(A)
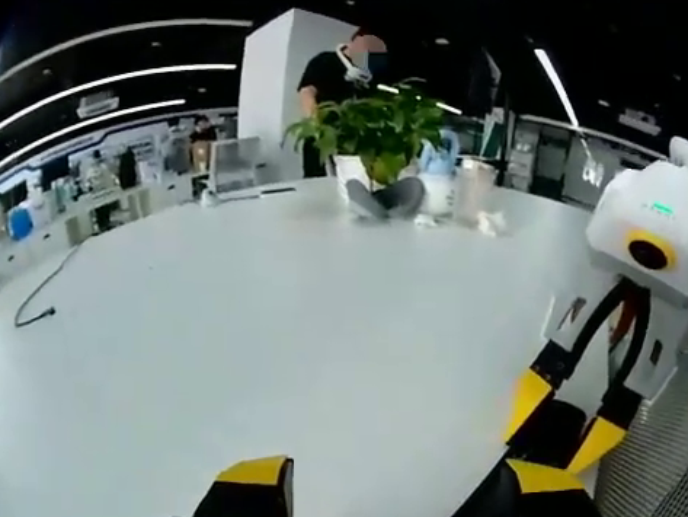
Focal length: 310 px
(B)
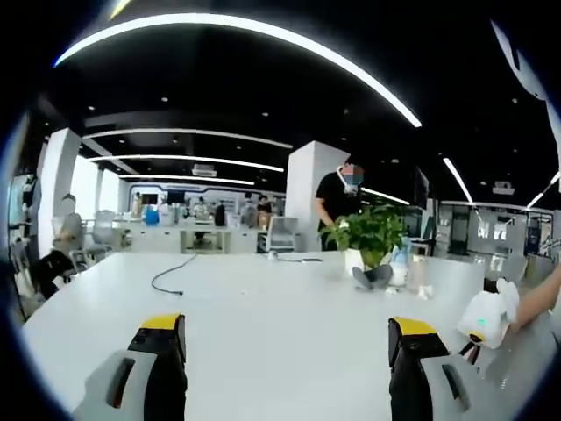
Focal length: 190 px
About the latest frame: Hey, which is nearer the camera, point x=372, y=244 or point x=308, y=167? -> Point x=372, y=244
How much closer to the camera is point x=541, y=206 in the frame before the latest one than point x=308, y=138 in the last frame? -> 2.198 m
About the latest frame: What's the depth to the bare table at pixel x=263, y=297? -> About 0.536 m
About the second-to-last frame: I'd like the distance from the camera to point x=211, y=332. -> About 0.280 m
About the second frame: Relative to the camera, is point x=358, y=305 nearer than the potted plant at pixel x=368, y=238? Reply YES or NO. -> YES
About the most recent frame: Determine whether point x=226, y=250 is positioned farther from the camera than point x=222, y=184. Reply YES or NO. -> NO
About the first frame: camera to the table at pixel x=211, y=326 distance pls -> About 0.289 m
